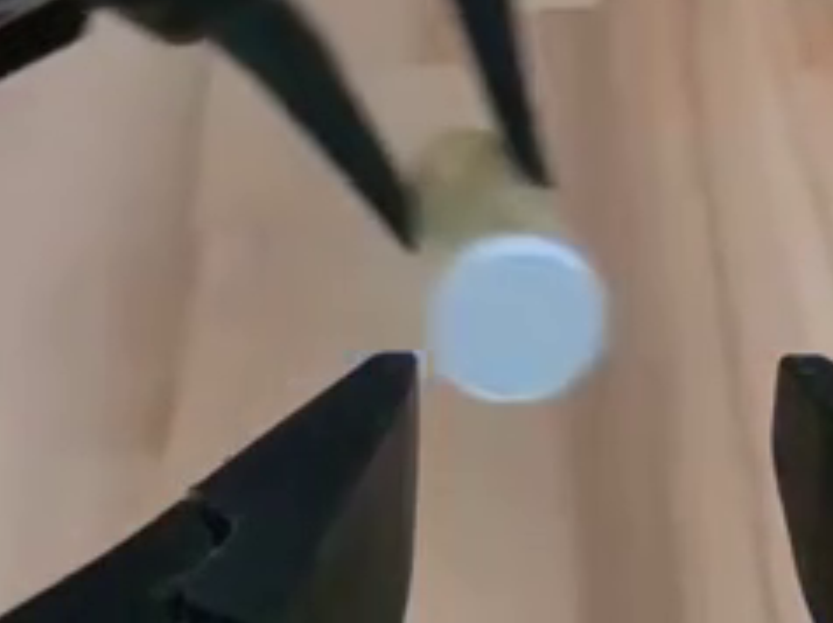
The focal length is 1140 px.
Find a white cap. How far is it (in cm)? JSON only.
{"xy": [516, 313], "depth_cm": 17.0}
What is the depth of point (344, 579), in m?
0.073
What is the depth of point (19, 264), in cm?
34.1
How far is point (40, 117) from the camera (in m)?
0.372
